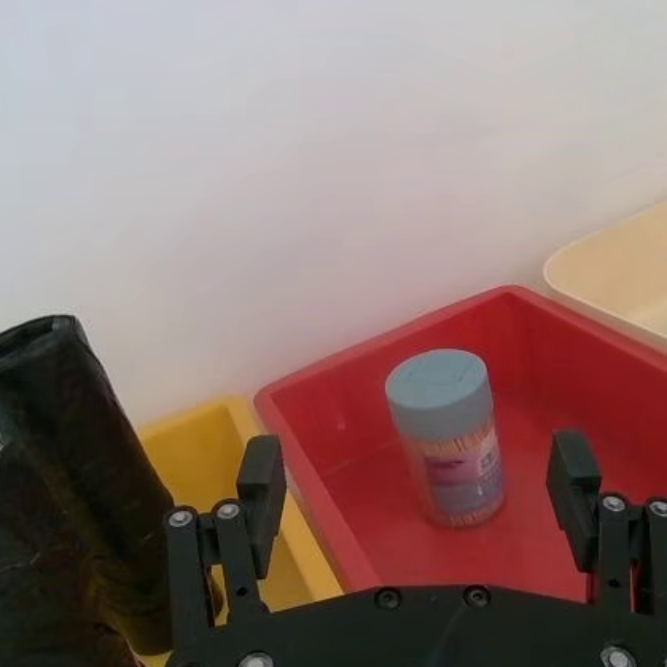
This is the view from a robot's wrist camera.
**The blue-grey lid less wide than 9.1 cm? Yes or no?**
Yes

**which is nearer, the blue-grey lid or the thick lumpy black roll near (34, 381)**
The nearer one is the thick lumpy black roll.

